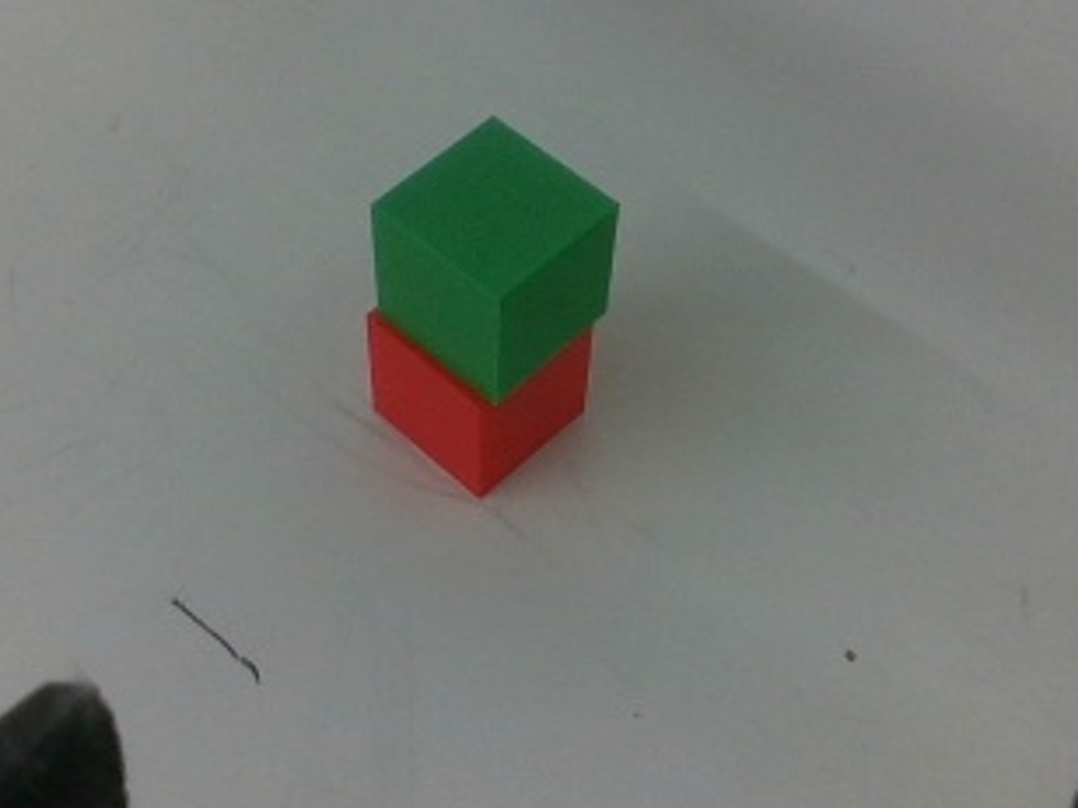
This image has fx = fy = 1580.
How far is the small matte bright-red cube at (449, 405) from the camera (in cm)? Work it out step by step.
Actual span ~ 6.4 cm
Opposite edges: (376, 399), (575, 416)
Span in pixels = sqrt((575 - 376)**2 + (416 - 399)**2) = 200 px
Distance = focal length * actual span / span in pixels = 1580 * 6.4 / 200 = 50.6 cm
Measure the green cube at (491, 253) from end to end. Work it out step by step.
Actual span ~ 7.2 cm
Opposite edges: (402, 182), (587, 331)
Span in pixels = sqrt((587 - 402)**2 + (331 - 182)**2) = 238 px
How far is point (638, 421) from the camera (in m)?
0.525
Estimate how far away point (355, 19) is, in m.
0.623
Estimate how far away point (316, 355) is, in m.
0.535
